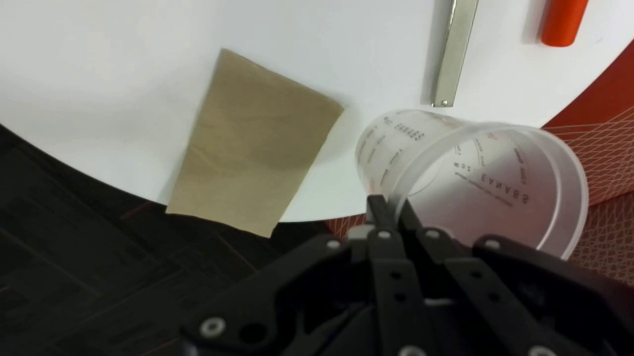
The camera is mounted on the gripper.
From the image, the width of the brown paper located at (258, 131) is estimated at 10.4 centimetres.
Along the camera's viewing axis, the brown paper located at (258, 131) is 31.1 centimetres out.
